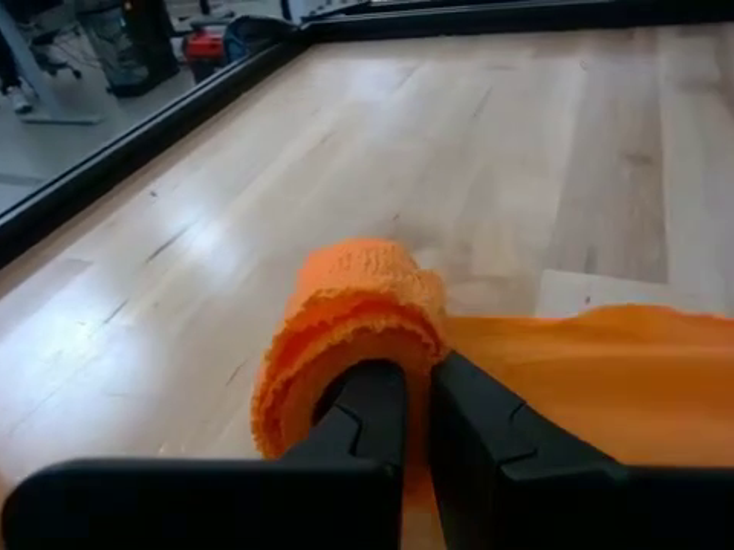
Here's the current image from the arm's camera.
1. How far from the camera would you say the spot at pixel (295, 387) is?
Roughly 0.091 m.
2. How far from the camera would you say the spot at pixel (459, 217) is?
Roughly 0.245 m.
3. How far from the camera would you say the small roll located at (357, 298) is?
Roughly 0.093 m.
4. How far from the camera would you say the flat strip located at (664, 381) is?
Roughly 0.148 m.
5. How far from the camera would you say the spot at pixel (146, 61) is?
Roughly 3.435 m.
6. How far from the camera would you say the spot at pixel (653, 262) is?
Roughly 0.201 m.
